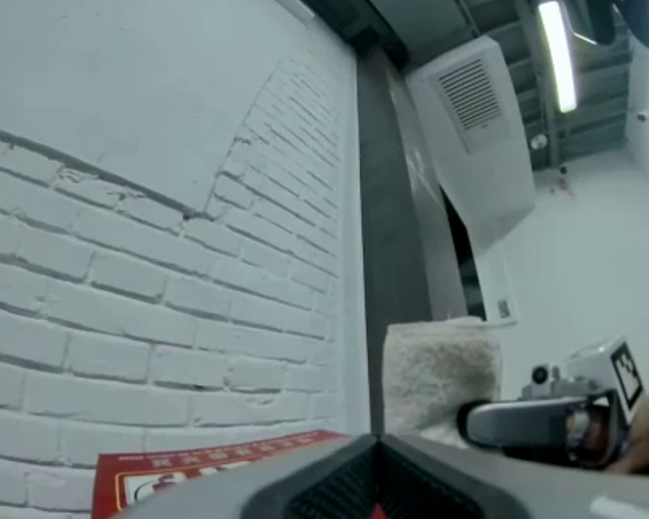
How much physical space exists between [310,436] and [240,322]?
0.25 m

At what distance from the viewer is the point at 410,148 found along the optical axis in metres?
0.91

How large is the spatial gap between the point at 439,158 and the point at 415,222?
6.659ft

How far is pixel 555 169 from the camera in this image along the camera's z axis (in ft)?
7.89

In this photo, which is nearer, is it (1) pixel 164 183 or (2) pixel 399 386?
(2) pixel 399 386

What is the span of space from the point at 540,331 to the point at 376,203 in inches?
102.74

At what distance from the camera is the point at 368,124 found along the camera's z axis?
3.575ft

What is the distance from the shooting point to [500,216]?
2734 millimetres

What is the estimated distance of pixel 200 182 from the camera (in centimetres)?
49.5

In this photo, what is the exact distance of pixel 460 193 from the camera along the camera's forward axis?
2.59 m

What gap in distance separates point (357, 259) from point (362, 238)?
0.09m

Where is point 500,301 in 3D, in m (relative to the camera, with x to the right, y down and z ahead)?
(2.085, 0.418, 2.394)

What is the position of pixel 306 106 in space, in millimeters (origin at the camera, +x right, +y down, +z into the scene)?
(-85, -602, 925)

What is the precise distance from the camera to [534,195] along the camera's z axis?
2296 millimetres

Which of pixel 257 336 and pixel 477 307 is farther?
pixel 477 307

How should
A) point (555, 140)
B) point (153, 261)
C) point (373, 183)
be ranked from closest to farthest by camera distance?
point (153, 261) < point (373, 183) < point (555, 140)

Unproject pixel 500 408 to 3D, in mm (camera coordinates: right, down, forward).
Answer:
(104, 85, 101)

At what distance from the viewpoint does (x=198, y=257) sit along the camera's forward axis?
0.44 m

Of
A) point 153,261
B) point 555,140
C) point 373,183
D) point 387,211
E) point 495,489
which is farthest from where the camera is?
point 555,140

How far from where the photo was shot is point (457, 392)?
108mm

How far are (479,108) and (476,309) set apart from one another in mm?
2208

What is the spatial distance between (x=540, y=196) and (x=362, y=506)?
376.4 centimetres

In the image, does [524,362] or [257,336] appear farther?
[524,362]
